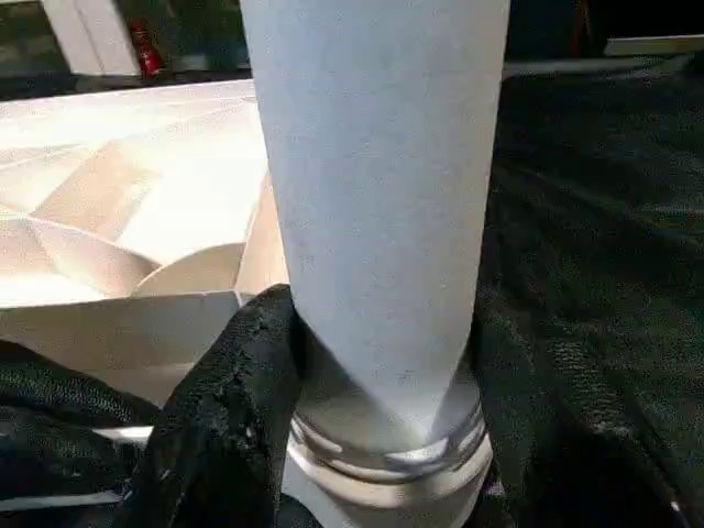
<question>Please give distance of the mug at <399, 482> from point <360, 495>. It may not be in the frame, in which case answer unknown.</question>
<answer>unknown</answer>
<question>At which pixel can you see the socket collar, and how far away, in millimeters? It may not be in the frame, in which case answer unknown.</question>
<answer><385, 457>, 82 millimetres</answer>
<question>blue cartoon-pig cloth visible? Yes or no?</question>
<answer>no</answer>
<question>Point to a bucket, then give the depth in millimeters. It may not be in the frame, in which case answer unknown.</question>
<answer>unknown</answer>
